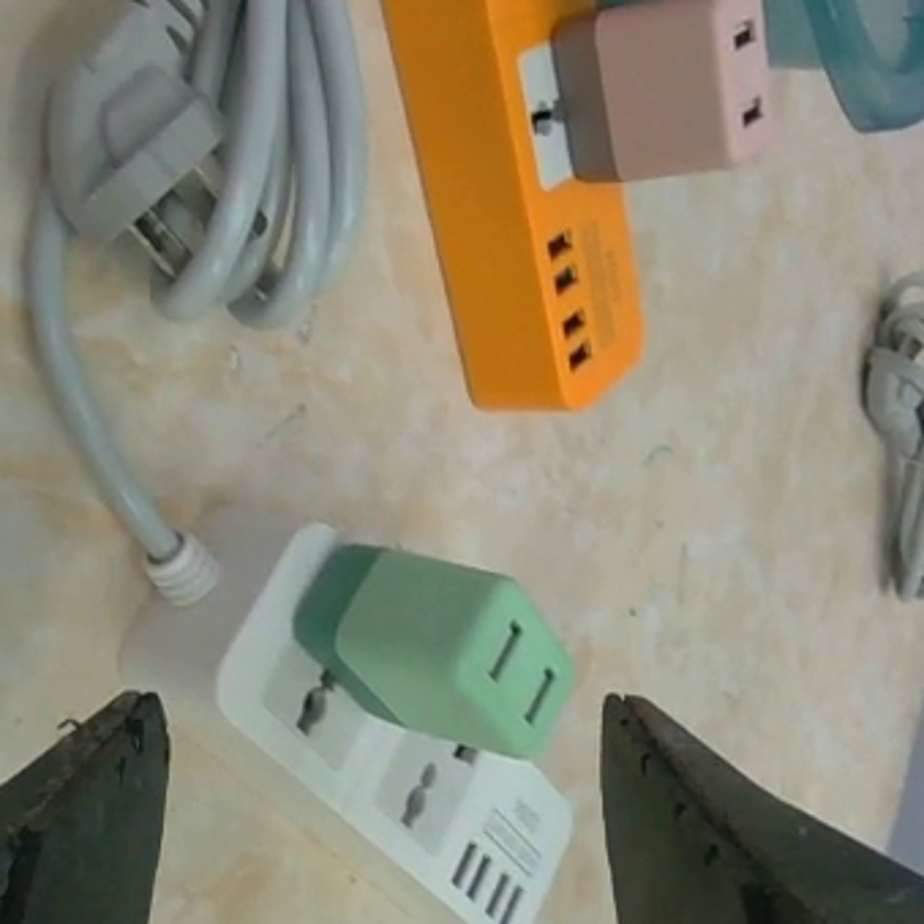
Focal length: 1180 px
The maximum extent of the green adapter at (423, 628) is roughly 0.059 m.
Depth comparison of the white power strip and the green adapter at (423, 628): the farther is the white power strip.
The vector from the white power strip at (437, 816) to the green adapter at (423, 628) has a length of 0.088 m.
